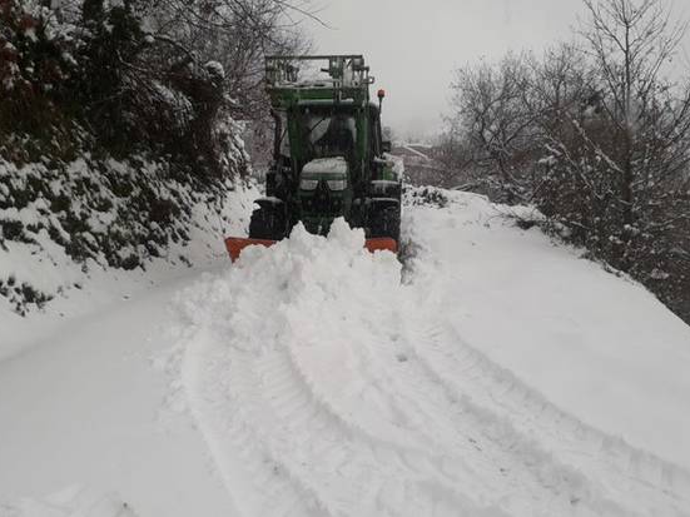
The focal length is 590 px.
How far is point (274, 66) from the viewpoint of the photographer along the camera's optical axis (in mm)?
8355

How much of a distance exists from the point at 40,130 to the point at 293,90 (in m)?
3.31

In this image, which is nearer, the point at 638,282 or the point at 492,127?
the point at 638,282

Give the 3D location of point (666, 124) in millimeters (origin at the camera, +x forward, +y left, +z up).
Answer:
(10023, -5252, 2194)

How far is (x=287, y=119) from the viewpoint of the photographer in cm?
844

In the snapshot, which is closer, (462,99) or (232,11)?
(232,11)

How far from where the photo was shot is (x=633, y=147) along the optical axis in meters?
9.65

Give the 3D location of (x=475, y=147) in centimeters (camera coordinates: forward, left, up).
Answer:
(3138, -676, 582)

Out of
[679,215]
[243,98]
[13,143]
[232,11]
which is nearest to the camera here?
[13,143]

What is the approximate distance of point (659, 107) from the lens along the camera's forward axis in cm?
1008

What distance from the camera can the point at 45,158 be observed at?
6.92 metres

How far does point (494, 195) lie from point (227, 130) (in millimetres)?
12815

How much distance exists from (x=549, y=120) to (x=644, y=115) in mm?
1814

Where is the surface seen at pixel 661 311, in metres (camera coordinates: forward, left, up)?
(6.83, -3.52, -0.59)

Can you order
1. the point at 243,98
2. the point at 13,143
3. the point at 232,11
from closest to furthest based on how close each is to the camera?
the point at 13,143 < the point at 232,11 < the point at 243,98

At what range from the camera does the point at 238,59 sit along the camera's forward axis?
12.7 m

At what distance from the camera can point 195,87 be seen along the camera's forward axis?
945 centimetres

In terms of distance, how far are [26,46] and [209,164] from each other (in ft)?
13.8

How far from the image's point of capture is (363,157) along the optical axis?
8.67 meters

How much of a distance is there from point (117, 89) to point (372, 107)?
3.67m

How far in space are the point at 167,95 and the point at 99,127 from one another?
114cm

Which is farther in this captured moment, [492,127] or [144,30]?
[492,127]

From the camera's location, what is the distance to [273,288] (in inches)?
240
